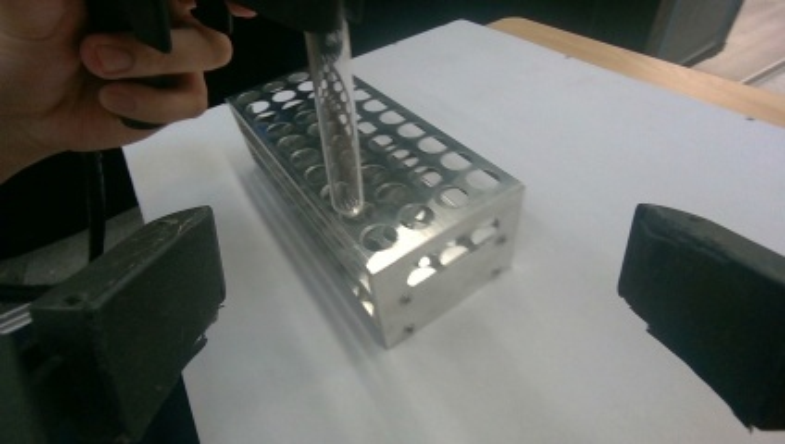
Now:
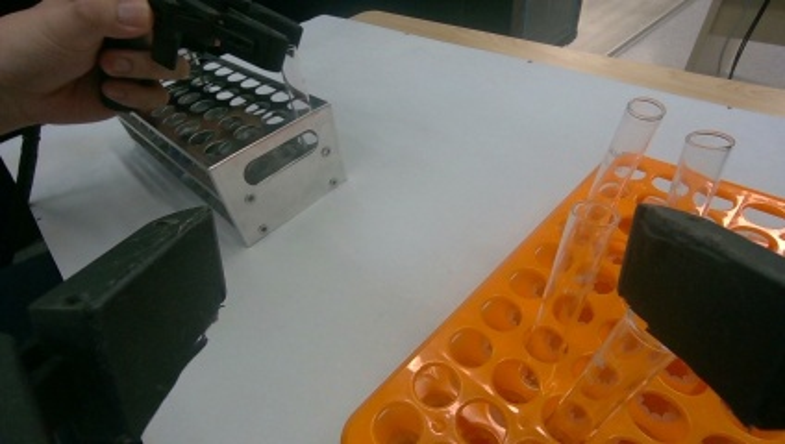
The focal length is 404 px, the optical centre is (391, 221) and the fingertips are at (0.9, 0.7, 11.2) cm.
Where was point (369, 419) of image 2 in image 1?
out of view
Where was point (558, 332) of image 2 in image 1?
out of view
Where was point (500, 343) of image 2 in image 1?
out of view
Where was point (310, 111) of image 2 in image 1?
[499, 195]
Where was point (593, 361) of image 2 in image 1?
out of view
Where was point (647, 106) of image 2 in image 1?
out of view
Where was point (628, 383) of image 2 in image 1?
out of view
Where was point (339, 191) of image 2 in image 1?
[501, 282]
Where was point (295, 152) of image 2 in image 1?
[466, 240]
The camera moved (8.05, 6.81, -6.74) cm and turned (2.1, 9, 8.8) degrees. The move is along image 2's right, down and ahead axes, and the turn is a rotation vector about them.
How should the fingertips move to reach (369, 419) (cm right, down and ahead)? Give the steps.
Match in image 1: out of view, so can't triangulate
Depth ~ 15.6 cm
Right of the camera = (x - centre x) * depth / focal length = (369 - 391) * 15.6 / 404 = -0.8 cm
Down from the camera = (y - centre y) * depth / focal length = (419 - 221) * 15.6 / 404 = 7.6 cm
Offset = (right, down, depth) - fingertips = (-0.8, 7.6, 15.6) - (0.9, 0.7, 11.2) = (-1.7, 6.9, 4.4) cm
Is that point where the fingertips would close? no
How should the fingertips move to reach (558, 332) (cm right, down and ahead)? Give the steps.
Match in image 1: out of view, so can't triangulate
Depth ~ 16.7 cm
Right of the camera = (x - centre x) * depth / focal length = (558 - 391) * 16.7 / 404 = 6.9 cm
Down from the camera = (y - centre y) * depth / focal length = (332 - 221) * 16.7 / 404 = 4.6 cm
Offset = (right, down, depth) - fingertips = (6.9, 4.6, 16.7) - (0.9, 0.7, 11.2) = (6.0, 3.9, 5.5) cm
Is that point where the fingertips would close? no
